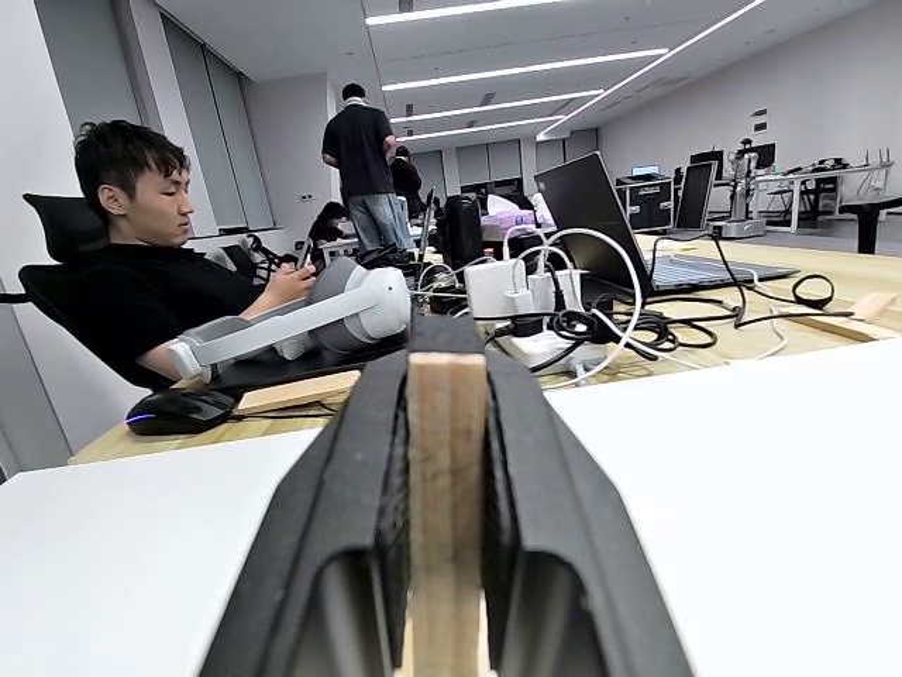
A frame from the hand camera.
The mouse at (179,409) measures 2 inches across.
The span of the mouse at (179,409) along its longest direction is 4 inches.
The depth at the wooden block at (307,391) is 17 inches.
From the lens, the power strip at (530,351) is about 17 inches away.
